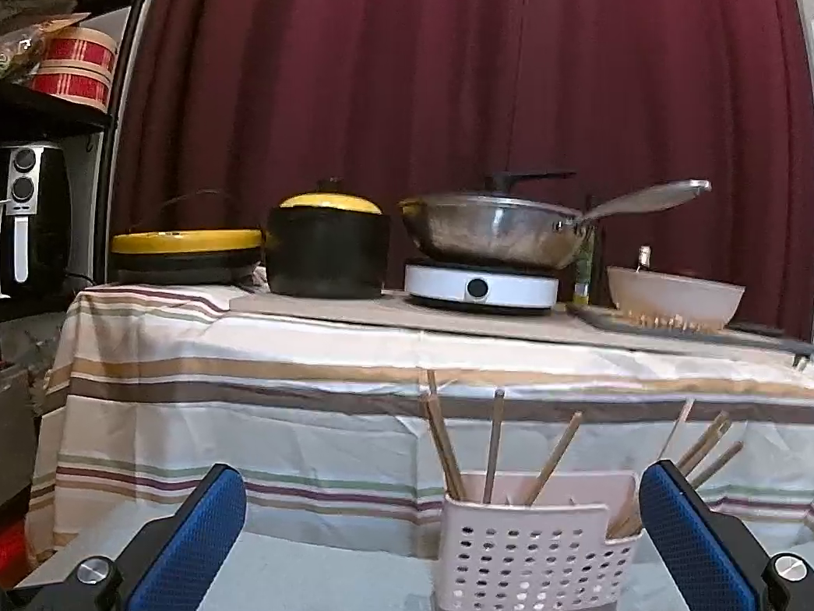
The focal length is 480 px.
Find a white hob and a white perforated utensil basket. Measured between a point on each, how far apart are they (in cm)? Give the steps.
White hob: at (444, 285), depth ≈ 70.4 cm
White perforated utensil basket: at (544, 566), depth ≈ 38.3 cm
Offset in the image plane ≈ 29.0 cm
Depth offset = 70.4 - 38.3 = 32.1 cm
Straight-line distance = sqrt(offset in the image plane^2 + depth offset^2) = sqrt(29.0^2 + 32.1^2) = 43.3 cm
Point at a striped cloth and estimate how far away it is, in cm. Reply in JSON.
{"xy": [163, 387], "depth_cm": 60.6}
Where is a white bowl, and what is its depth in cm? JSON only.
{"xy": [704, 303], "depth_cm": 63.3}
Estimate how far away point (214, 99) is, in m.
1.006
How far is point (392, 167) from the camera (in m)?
1.080
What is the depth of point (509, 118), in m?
1.029
